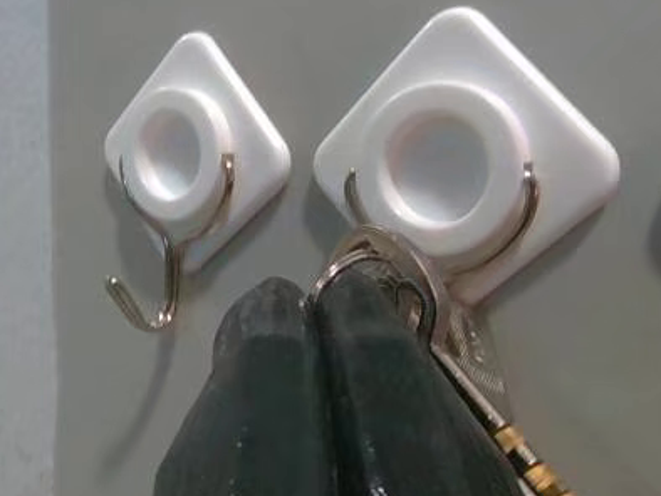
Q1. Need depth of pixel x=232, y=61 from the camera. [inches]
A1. 5.7

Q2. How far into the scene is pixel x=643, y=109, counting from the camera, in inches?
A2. 4.2

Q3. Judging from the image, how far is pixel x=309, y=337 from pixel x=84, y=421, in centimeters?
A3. 12.4

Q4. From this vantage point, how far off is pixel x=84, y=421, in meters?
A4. 0.183

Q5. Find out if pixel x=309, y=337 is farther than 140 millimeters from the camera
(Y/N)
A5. N.

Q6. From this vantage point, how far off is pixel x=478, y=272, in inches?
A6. 4.6

